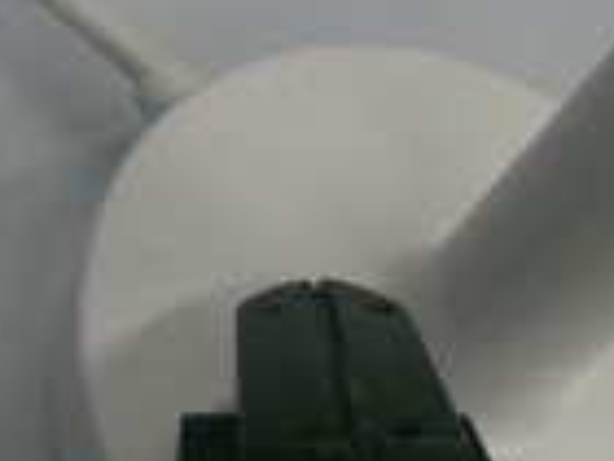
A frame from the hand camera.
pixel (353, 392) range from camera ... 8.2 cm
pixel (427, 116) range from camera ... 14.4 cm
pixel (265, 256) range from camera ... 12.3 cm
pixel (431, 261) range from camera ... 12.9 cm
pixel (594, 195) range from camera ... 8.9 cm
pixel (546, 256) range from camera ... 9.3 cm
